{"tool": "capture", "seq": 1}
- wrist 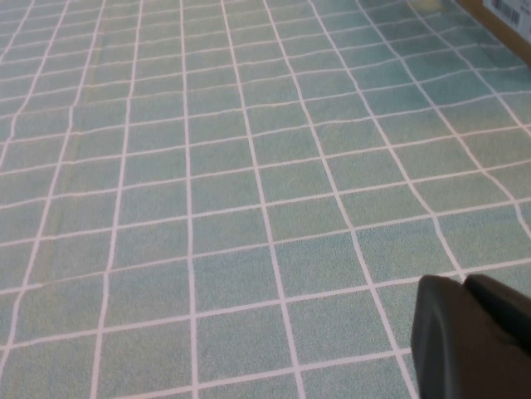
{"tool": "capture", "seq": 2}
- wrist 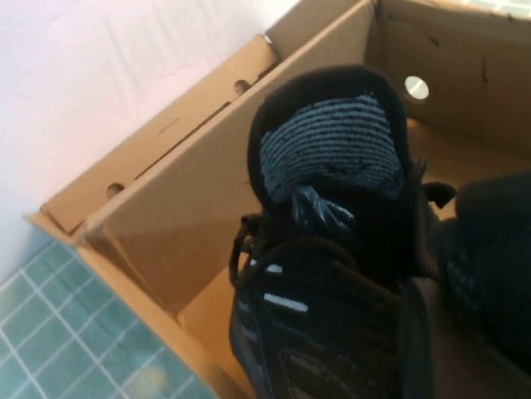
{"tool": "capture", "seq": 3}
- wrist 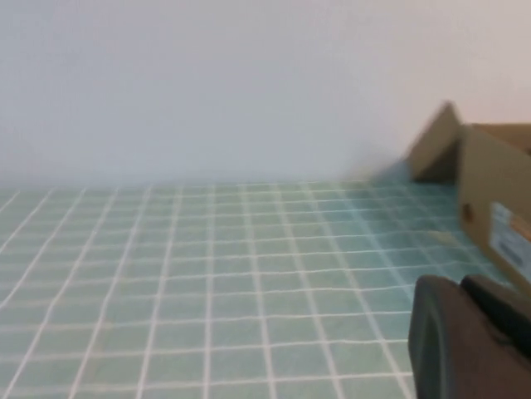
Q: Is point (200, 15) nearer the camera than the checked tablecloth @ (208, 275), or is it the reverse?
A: checked tablecloth @ (208, 275)
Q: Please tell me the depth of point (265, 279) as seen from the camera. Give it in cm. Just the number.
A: 49
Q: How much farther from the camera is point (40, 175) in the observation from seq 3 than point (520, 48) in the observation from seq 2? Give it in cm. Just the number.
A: 34
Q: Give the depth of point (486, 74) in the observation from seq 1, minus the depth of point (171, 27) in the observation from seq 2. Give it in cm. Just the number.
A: -10
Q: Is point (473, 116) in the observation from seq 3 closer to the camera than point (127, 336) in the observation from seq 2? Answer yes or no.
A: no
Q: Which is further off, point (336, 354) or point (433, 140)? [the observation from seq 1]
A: point (433, 140)
